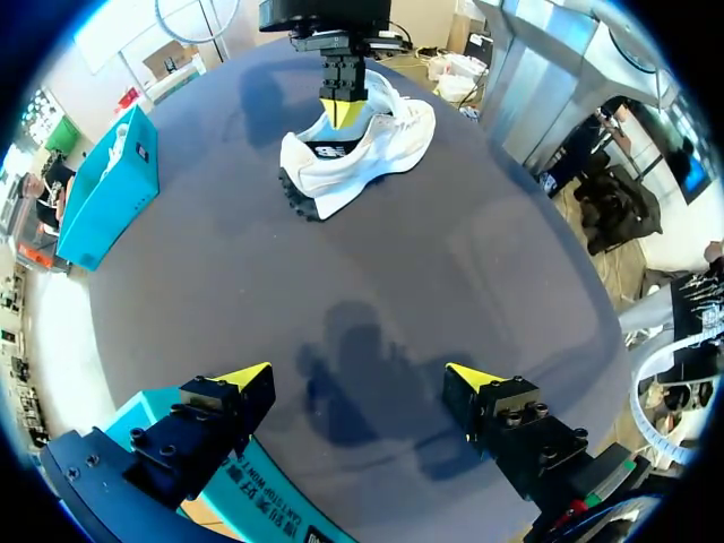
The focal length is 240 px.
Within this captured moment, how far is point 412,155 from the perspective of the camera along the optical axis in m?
0.327

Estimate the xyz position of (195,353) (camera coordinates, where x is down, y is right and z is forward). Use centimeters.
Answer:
(11.0, -23.7, 27.2)

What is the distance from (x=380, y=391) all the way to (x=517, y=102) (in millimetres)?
789

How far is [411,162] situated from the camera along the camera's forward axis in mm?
334

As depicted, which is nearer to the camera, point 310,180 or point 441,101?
point 310,180

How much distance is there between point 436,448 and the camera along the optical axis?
24.0 cm

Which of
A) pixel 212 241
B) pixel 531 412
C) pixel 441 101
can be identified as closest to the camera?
pixel 531 412

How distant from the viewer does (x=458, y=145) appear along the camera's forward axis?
368mm

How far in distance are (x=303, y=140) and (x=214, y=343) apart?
0.296 metres

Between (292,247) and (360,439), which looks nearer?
(360,439)

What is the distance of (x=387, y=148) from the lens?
28.4 cm

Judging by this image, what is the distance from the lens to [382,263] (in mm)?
306

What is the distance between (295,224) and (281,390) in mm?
224

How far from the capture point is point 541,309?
287 millimetres

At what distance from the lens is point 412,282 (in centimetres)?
29.9

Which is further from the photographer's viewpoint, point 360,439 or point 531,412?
point 360,439

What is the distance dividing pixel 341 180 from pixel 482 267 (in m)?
0.223

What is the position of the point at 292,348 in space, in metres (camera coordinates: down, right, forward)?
(0.088, -0.083, 0.277)

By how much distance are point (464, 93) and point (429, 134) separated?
1.863 meters

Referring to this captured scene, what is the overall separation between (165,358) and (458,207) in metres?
0.514

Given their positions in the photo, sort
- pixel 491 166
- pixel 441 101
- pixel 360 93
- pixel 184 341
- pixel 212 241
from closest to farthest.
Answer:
pixel 360 93, pixel 184 341, pixel 212 241, pixel 491 166, pixel 441 101

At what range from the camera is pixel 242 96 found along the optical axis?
17.09 inches

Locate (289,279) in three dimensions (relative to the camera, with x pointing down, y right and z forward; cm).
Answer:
(0.4, -9.2, 30.1)
